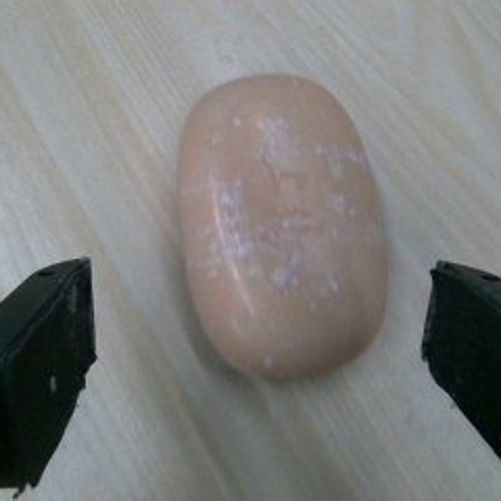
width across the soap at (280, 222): 5.8 cm.
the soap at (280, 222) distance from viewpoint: 12.4 cm.
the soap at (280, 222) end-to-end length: 8.9 cm.
